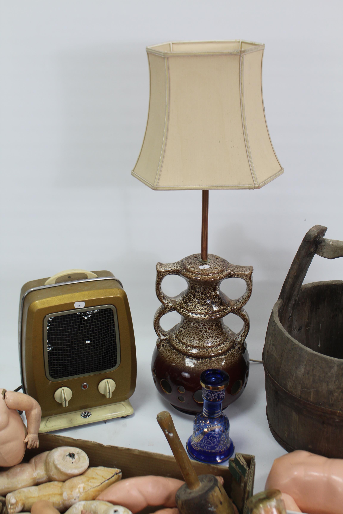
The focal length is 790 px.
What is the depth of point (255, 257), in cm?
214.9
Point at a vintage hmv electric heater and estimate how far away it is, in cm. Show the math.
Location: (77, 348)
Endpoints: (70, 271), (84, 423)
Apparent size = sqrt((84 - 70)**2 + (423 - 271)**2) = 153 px
True size ~ 34.0 cm
Depth = focal length * true size / apparent size = 790 * 34.0 / 153 = 175.6 cm
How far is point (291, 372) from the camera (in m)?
1.601
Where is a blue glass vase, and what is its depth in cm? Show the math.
Location: (212, 422)
Endpoints: (209, 462), (215, 369)
Apparent size = sqrt((215 - 209)**2 + (462 - 369)**2) = 93 px
True size ~ 19.8 cm
Depth = focal length * true size / apparent size = 790 * 19.8 / 93 = 168.2 cm
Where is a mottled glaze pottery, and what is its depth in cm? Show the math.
Location: (199, 332)
Endpoints: (192, 412), (209, 254)
Apparent size = sqrt((209 - 192)**2 + (412 - 254)**2) = 159 px
True size ~ 35.8 cm
Depth = focal length * true size / apparent size = 790 * 35.8 / 159 = 177.9 cm
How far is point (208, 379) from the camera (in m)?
1.647
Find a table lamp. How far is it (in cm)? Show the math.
Location: (204, 159)
Endpoints: (199, 411), (209, 43)
Apparent size = sqrt((209 - 199)**2 + (411 - 43)**2) = 368 px
True size ~ 73.7 cm
Depth = focal length * true size / apparent size = 790 * 73.7 / 368 = 158.2 cm
